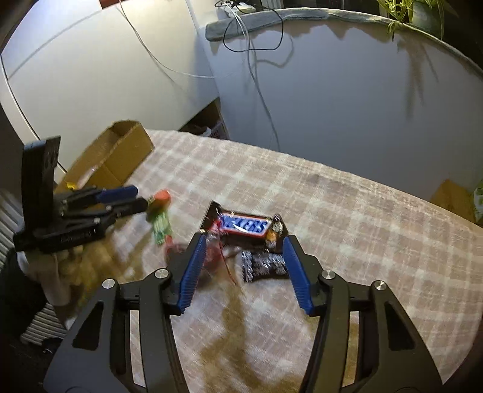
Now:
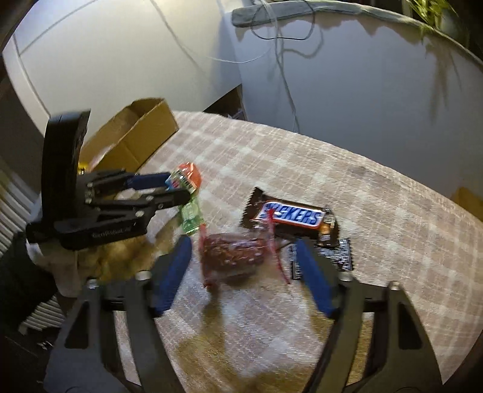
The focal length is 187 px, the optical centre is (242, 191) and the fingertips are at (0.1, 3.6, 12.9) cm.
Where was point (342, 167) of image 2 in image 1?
[297, 176]
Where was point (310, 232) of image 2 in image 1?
[259, 240]
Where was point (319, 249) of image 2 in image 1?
[268, 255]
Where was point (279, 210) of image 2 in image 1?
[229, 221]
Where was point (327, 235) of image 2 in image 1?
[274, 242]
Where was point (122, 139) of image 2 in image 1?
[105, 160]
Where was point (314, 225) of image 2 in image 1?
[260, 233]
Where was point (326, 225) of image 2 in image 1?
[274, 232]
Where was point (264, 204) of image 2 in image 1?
[218, 216]
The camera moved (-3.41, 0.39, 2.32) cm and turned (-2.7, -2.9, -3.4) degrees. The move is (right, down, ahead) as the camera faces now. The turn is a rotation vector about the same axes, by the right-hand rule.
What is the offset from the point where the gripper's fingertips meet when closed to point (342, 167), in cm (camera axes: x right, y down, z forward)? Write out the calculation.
In image 1: (297, 176)
Lens distortion: too large to triangulate
Depth by eye ≈ 18.2 cm
Right of the camera ≈ 10.9 cm
Down from the camera ≈ -2.6 cm
Offset = (right, down, depth) − fingertips = (10.9, -2.6, 18.2) − (0.1, 3.6, 12.9) = (10.8, -6.2, 5.3) cm
If I closed now, would that point be between the fingertips? no
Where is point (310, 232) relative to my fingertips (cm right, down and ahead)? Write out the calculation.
In image 1: (259, 240)
Lens distortion: too large to triangulate
Depth by eye ≈ 13.7 cm
Right of the camera ≈ 5.4 cm
Down from the camera ≈ 3.3 cm
Offset = (right, down, depth) − fingertips = (5.4, 3.3, 13.7) − (0.1, 3.6, 12.9) = (5.3, -0.3, 0.8) cm
If I closed now, would that point be between the fingertips? no
